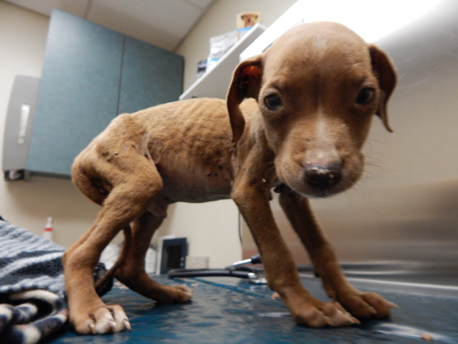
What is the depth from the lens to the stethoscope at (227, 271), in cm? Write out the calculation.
Edge pixels: (168, 277), (261, 260)
Real size parallel to the image plane ~ 17.4 cm
Size in pixels = sqrt((261 - 168)**2 + (277 - 260)**2) = 95 px
Focal length ~ 310 px
Depth = focal length * real size / size in pixels = 310 * 17.4 / 95 = 56.8 cm
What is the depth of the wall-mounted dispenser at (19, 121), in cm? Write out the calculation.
Edge pixels: (25, 75), (13, 180)
Real size parallel to the image plane ~ 32.0 cm
Size in pixels = sqrt((25 - 13)**2 + (180 - 75)**2) = 106 px
Depth = focal length * real size / size in pixels = 310 * 32.0 / 106 = 93.6 cm
